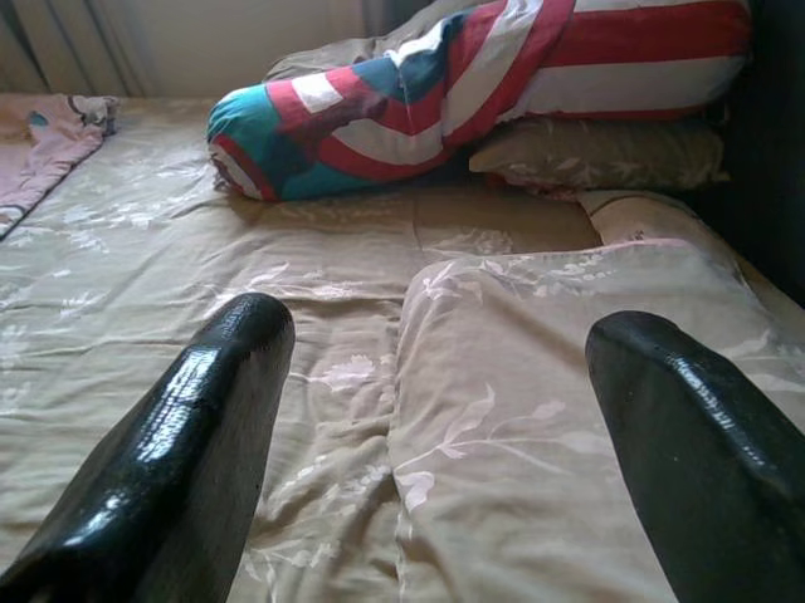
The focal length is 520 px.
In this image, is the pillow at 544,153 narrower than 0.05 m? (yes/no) No.
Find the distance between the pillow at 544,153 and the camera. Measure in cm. 80.9 cm.
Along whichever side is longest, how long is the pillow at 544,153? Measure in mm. 400 mm.
